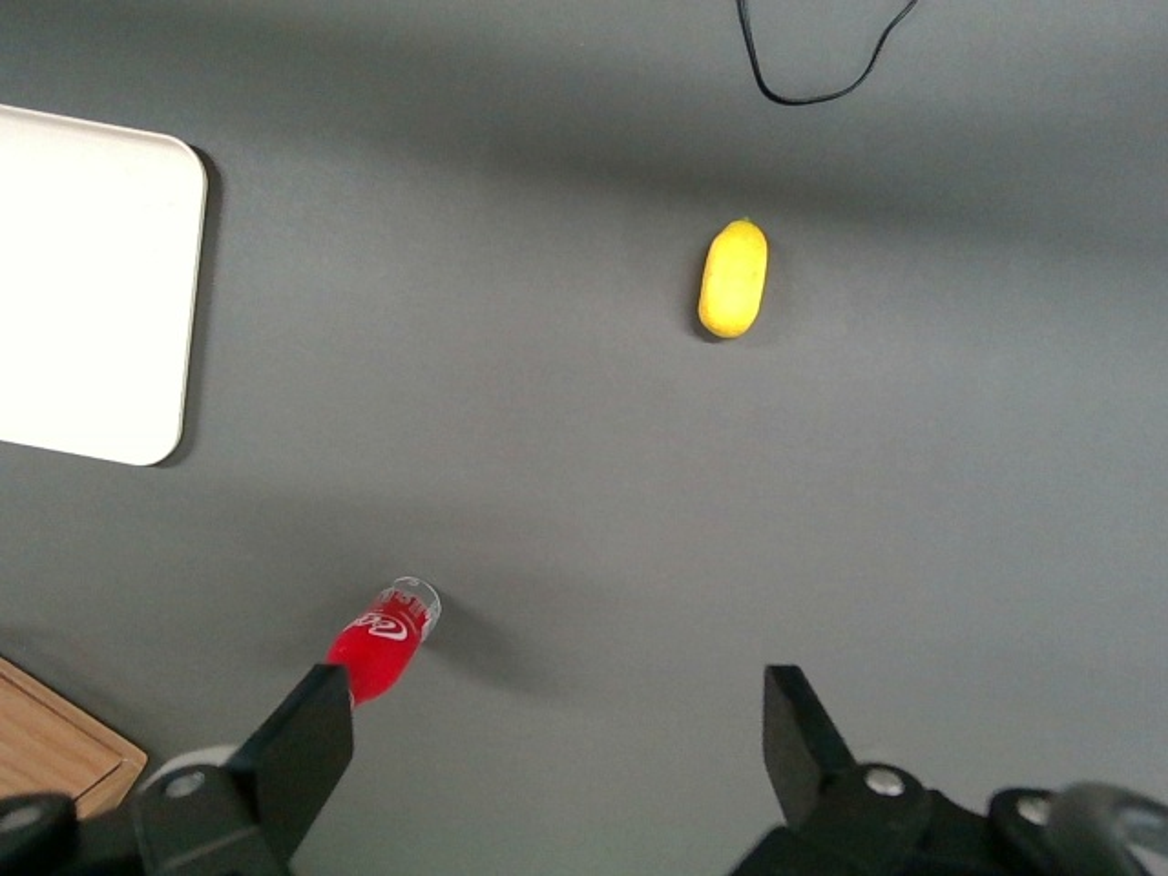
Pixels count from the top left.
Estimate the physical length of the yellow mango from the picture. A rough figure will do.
~0.08 m

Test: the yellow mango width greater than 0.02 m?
yes

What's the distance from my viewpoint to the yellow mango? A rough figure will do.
~0.50 m

